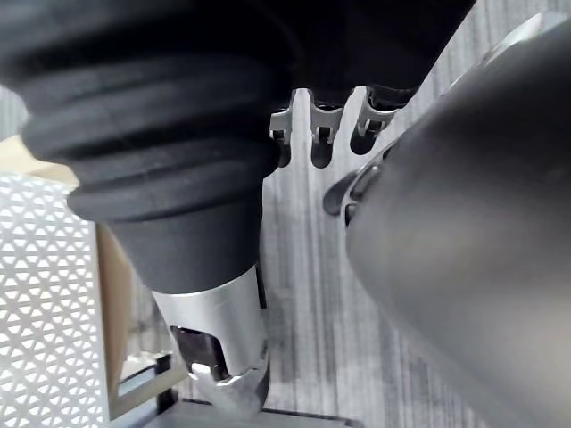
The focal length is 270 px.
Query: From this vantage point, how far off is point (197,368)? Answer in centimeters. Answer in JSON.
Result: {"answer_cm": 7.0}
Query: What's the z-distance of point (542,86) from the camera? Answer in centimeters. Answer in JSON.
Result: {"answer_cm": 7.5}
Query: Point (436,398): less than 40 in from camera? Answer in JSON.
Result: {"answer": true}
